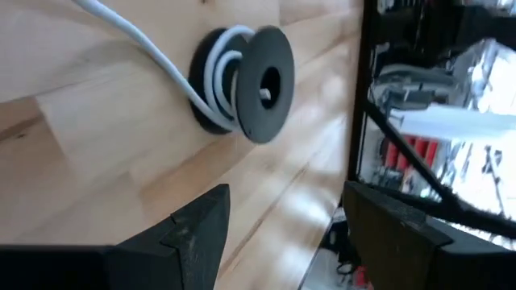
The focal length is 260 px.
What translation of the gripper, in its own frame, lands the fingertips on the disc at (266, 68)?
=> Left by 0.2 inches, up by 1.8 inches, forward by 2.6 inches.
